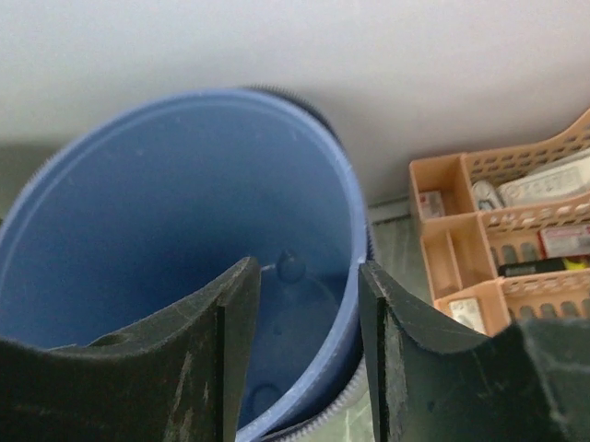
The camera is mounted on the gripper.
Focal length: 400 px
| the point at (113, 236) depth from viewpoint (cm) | 34.7 |
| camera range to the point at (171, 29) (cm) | 30.3 |
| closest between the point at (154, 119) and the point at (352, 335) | point at (352, 335) |
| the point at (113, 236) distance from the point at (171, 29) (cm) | 17.2 |
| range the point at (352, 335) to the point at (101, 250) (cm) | 23.4 |
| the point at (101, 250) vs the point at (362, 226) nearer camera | point at (362, 226) |
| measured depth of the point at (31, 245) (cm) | 28.8 |
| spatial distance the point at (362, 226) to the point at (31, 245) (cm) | 23.0 |
